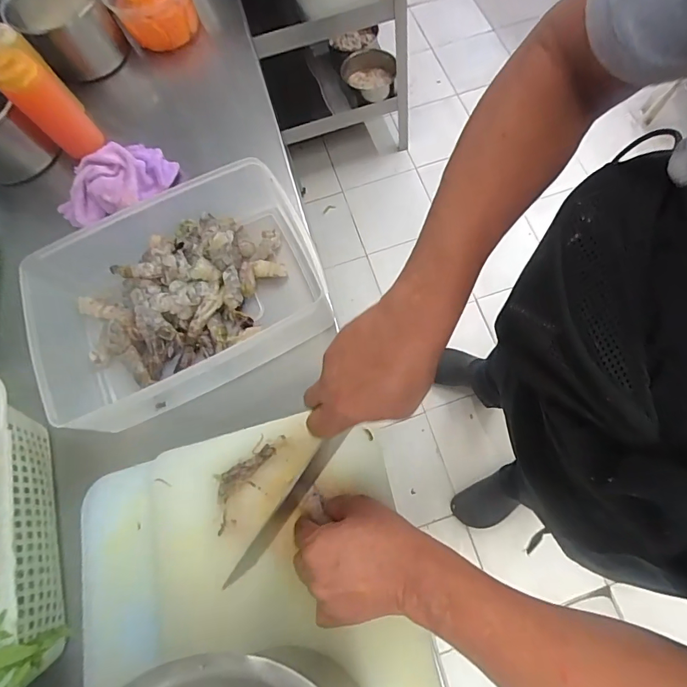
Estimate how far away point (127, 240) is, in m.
0.521
